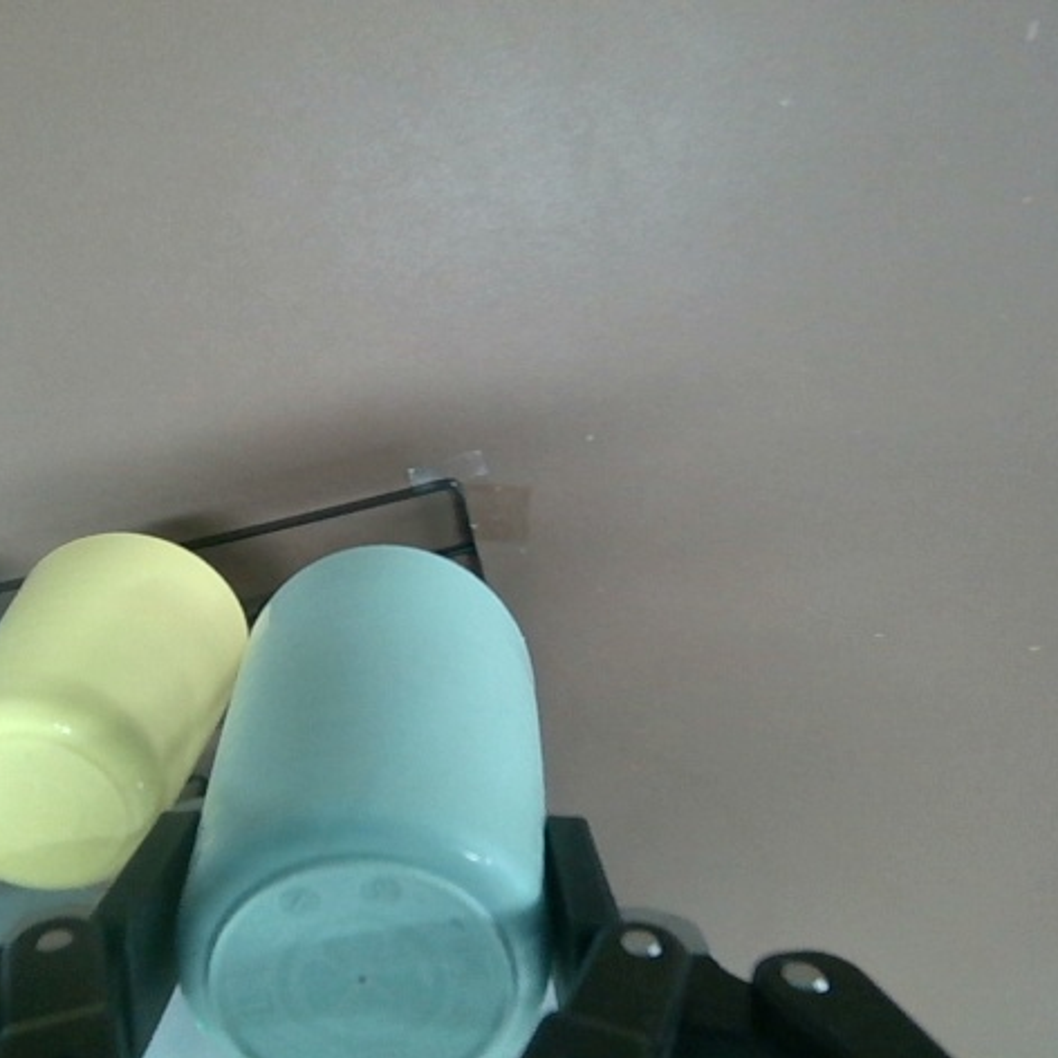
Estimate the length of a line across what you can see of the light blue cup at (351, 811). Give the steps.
Actual size ≈ 5.6 cm
Edges: (205, 811), (543, 811)
Size in the image = 543 - 205 = 338 px
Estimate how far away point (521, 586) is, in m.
0.361
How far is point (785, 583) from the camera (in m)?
0.361
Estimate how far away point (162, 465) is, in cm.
34.8
